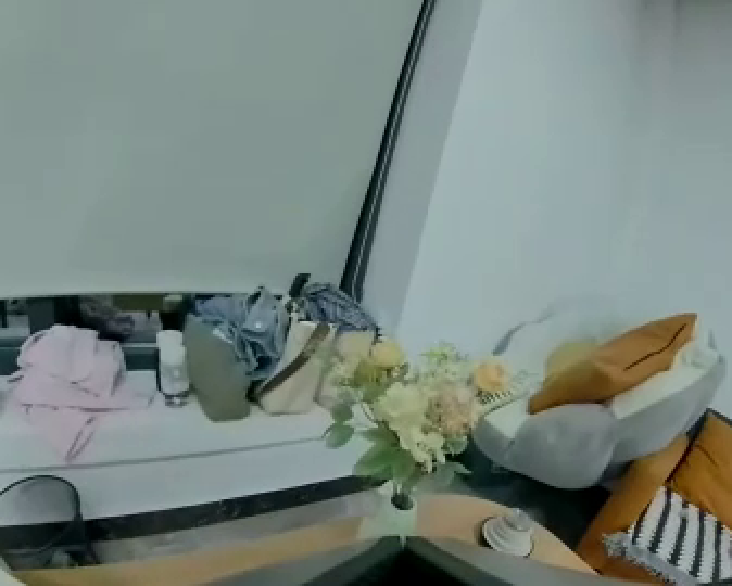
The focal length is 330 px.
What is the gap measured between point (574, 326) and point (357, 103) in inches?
42.65

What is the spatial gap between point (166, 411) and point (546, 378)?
1.088 m

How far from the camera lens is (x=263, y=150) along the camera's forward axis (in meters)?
0.866

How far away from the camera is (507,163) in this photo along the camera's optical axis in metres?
0.953

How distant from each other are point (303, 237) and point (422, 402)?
0.778 meters

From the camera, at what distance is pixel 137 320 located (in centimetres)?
100.4

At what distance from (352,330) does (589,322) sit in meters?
0.957

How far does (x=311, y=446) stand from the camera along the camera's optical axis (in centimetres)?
84.5

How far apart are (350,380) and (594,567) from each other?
36.66 inches

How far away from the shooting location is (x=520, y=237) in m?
1.054

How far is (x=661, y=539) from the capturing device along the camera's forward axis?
1.490ft

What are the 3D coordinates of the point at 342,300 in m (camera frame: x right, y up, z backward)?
(-0.068, -0.020, -0.937)

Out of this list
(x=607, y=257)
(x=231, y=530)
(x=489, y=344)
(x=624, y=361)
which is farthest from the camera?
(x=607, y=257)

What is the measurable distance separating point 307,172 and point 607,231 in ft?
4.128

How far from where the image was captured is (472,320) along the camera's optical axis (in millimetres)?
1042

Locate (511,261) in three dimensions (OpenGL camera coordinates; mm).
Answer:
(484, 122, -1062)

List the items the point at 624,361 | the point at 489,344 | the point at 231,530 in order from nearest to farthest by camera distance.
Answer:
the point at 624,361 → the point at 231,530 → the point at 489,344

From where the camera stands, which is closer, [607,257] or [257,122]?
[257,122]

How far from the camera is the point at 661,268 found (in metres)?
1.056

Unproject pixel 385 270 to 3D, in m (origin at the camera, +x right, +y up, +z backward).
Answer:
(0.057, 0.068, -0.985)

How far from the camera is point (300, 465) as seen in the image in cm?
84.5

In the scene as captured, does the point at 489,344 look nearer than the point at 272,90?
No

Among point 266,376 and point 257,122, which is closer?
point 266,376
